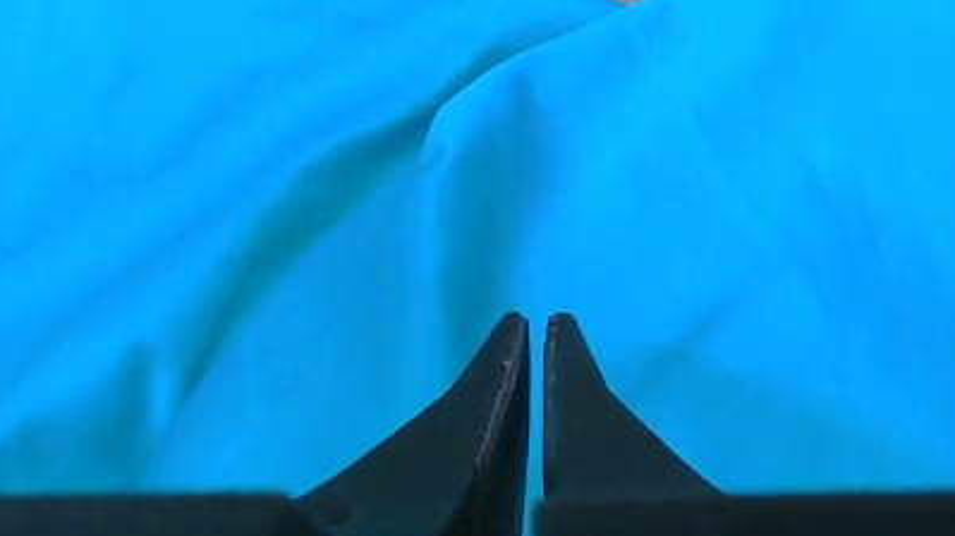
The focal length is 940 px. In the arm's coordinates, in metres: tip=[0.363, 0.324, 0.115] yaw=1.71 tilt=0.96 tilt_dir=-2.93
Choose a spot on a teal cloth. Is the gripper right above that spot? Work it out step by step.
Teal cloth: pixel (192, 159)
Spot straight below the gripper: (587, 321)
Gap right in the picture: about -0.103 m
Gap up in the picture: about 0.044 m
Picture right, in the arm's axes = (cos(yaw), sin(yaw)) = (cos(1.71), sin(1.71)) = (-0.139, 0.990)
Picture up, in the arm's axes = (-sin(yaw), cos(yaw)) = (-0.990, -0.139)
Move = gap right * picture right + gap up * picture up = -0.103 * (-0.139, 0.990) + 0.044 * (-0.990, -0.139) = (-0.029, -0.108) m
New position = tip + move = (0.363, 0.324) + (-0.029, -0.108) = (0.334, 0.216) m
Distance to move = sqrt((-0.029)^2 + (-0.108)^2) = 0.112 m
Lined up (within 0.02 m)? 0.112 >= 0.02, so no
